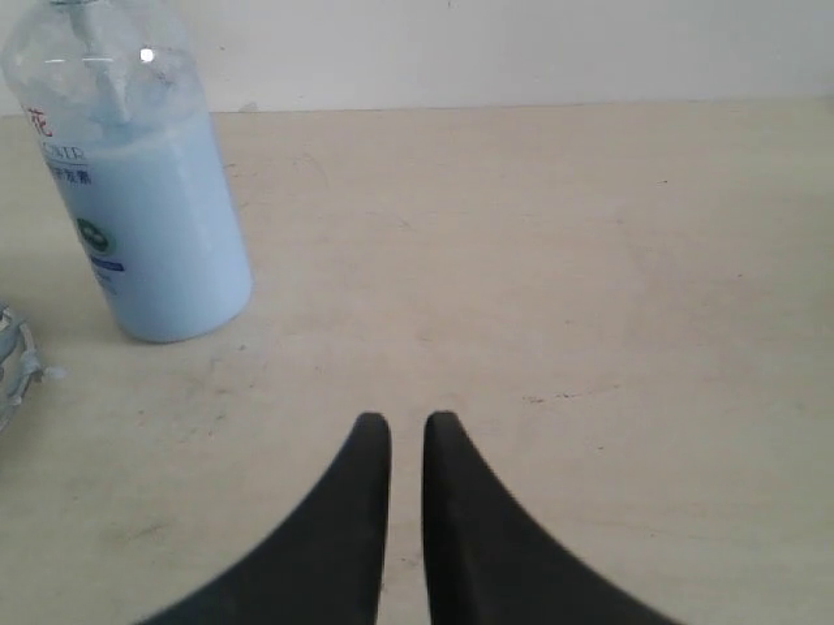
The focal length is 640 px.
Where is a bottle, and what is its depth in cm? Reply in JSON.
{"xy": [99, 72], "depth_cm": 30.7}
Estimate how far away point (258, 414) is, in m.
0.344
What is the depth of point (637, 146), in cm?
56.7
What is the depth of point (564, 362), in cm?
36.2
